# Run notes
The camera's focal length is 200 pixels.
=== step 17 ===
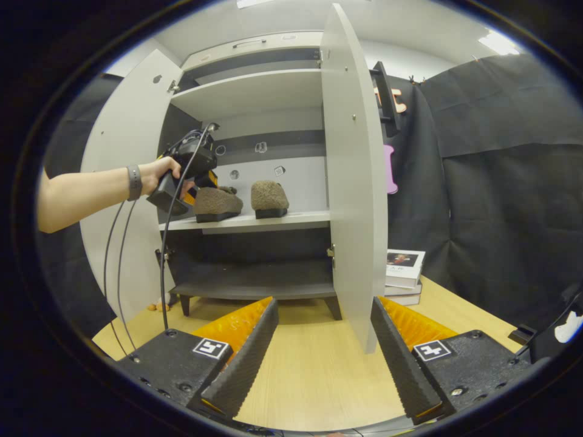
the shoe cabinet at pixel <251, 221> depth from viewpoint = 418mm
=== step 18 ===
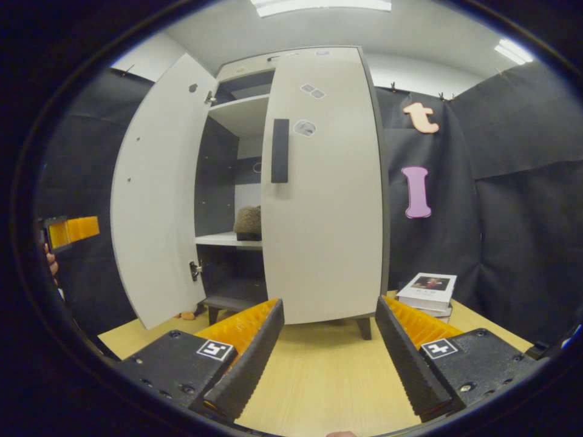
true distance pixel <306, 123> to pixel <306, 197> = 182mm
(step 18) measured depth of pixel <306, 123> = 365mm
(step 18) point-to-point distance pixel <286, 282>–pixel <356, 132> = 388mm
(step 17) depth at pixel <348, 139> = 219mm
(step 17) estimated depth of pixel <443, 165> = 823mm
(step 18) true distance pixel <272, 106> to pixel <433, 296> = 722mm
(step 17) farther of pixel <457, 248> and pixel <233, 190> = pixel <457, 248>
